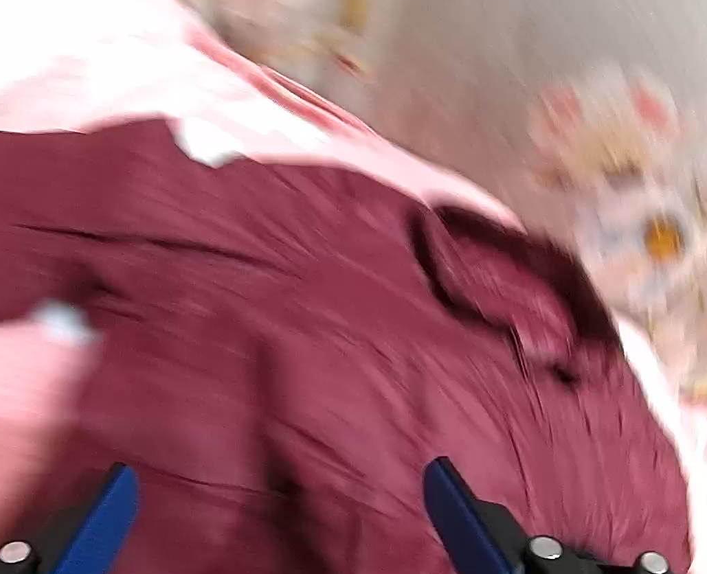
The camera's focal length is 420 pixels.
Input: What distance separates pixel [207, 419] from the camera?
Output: 13.5 cm.
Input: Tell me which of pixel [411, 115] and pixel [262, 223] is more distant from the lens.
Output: Pixel [411, 115].
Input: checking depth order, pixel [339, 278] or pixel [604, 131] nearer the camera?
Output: Pixel [339, 278].
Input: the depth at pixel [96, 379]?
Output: 12.1 cm.
